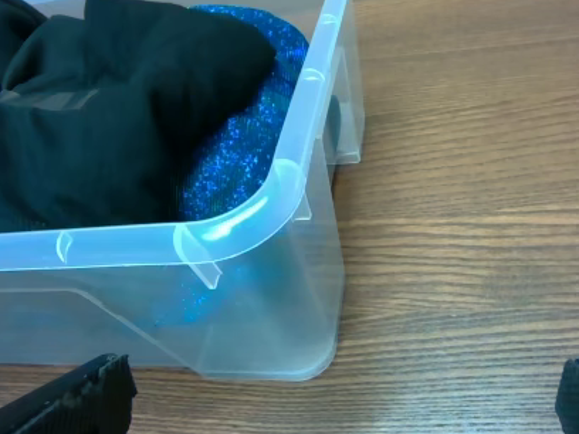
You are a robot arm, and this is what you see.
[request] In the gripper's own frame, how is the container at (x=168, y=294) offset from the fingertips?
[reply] 6.7 centimetres left; 2.9 centimetres down; 7.2 centimetres forward.
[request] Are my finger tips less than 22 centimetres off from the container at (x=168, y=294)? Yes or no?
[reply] Yes.
